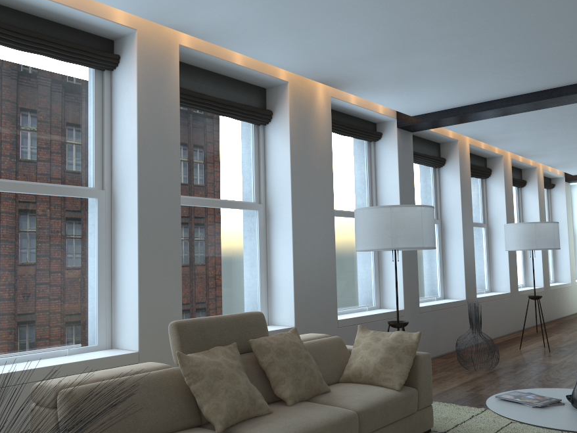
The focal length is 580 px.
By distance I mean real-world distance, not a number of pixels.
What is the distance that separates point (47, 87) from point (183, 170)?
51.5 inches

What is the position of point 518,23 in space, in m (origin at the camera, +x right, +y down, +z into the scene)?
(1.70, -1.43, 4.34)

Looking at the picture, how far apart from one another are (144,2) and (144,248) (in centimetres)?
167

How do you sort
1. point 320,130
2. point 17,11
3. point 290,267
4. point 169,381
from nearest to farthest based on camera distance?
1. point 169,381
2. point 17,11
3. point 290,267
4. point 320,130

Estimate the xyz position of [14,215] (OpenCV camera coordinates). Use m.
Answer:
(-1.80, -0.01, 3.80)

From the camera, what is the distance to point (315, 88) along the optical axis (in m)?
5.93

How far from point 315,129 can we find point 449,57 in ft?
4.84

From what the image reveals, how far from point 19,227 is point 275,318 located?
2.57 m

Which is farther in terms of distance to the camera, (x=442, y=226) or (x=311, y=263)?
(x=442, y=226)

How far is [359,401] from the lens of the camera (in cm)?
369

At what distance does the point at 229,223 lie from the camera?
17.5ft

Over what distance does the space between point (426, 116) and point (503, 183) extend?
373cm

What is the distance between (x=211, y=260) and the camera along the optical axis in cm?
512

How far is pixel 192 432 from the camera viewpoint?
307 centimetres

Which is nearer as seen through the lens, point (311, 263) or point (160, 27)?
point (160, 27)

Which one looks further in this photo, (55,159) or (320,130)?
(320,130)

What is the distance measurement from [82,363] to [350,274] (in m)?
3.69

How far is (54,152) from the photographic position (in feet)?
13.4

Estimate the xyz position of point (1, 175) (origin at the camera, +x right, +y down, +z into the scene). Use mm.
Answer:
(-1878, -267, 3785)

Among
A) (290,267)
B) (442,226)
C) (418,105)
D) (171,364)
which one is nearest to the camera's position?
(171,364)

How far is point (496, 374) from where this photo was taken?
20.9 ft

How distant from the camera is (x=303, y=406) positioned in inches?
141

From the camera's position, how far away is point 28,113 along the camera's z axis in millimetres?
3957
